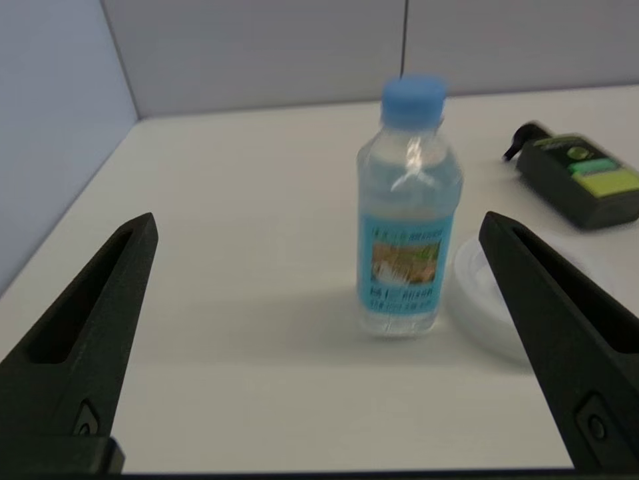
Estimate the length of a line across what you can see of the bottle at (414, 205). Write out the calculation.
Real size ≈ 5.5 cm
Edge pixels: (359, 206), (457, 205)
Apparent size = √((457 − 359)² + (206 − 205)²) = 98 px
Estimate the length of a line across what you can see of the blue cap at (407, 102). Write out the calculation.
Real size ≈ 3.2 cm
Edge pixels: (381, 102), (443, 102)
Apparent size = 443 − 381 = 62 px
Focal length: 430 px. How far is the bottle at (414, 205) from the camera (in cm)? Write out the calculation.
Distance = focal length × real size / apparent size = 430 × 5.5 / 98 = 24.1 cm
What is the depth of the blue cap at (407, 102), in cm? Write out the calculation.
Distance = focal length × real size / apparent size = 430 × 3.2 / 62 = 22.2 cm
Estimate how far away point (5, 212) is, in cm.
40.1
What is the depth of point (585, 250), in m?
0.360
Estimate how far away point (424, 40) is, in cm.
58.1
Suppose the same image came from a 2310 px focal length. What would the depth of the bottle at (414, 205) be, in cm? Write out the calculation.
Distance = focal length × real size / apparent size = 2310 × 5.5 / 98 = 129.6 cm
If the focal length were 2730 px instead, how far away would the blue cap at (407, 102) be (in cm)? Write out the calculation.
Distance = focal length × real size / apparent size = 2730 × 3.2 / 62 = 140.9 cm
